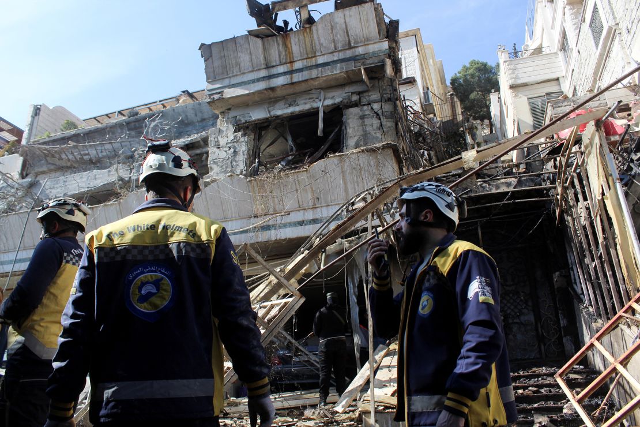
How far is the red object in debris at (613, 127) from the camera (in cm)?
758.6
